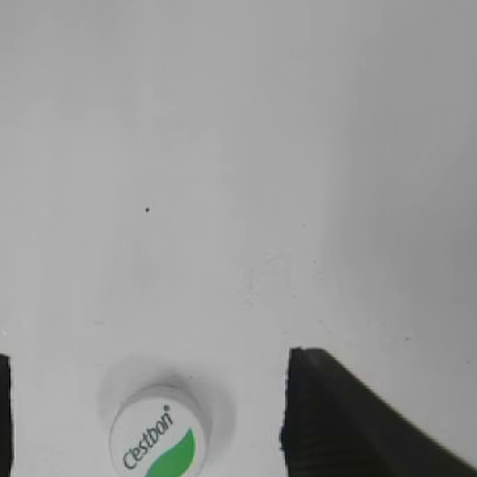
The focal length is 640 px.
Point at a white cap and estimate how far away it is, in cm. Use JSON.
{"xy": [158, 435], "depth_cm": 19.7}
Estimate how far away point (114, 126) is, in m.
0.207
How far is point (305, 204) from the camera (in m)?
0.200
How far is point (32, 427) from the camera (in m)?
0.212
